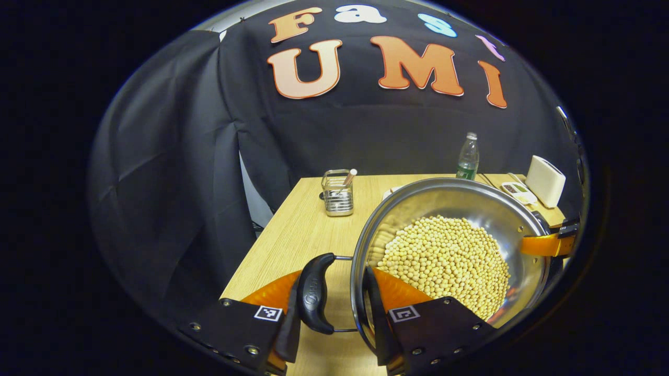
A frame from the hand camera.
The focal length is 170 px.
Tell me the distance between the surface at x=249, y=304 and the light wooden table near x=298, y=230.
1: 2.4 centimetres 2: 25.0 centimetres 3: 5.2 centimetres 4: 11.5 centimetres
2
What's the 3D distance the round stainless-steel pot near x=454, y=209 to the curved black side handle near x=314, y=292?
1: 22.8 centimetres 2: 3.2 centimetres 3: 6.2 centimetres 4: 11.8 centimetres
1
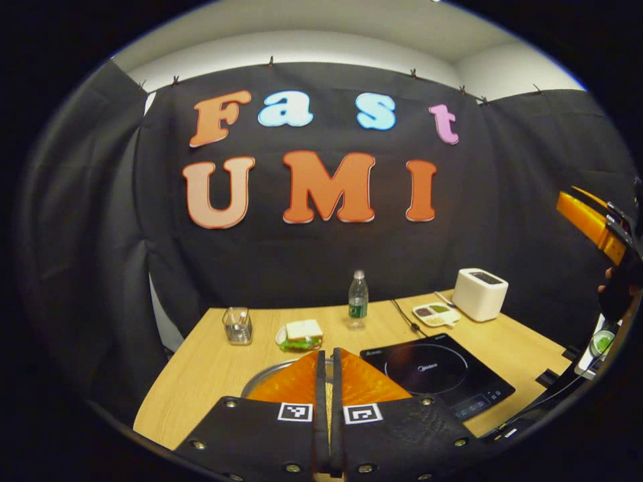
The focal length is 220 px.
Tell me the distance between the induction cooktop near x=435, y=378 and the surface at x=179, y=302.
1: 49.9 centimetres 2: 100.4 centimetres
2
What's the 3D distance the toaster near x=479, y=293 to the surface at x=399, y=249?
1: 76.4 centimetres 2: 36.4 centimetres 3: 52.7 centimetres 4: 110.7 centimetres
2
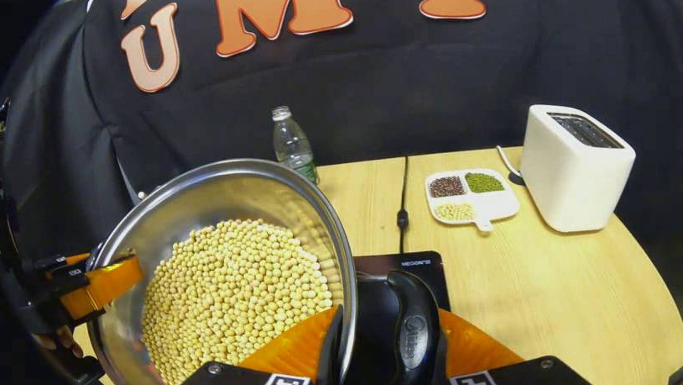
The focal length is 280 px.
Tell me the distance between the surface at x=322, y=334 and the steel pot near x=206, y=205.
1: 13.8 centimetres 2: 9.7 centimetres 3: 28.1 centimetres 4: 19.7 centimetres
4
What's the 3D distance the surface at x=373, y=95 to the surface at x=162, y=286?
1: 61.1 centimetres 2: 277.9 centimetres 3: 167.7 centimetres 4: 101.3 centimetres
1
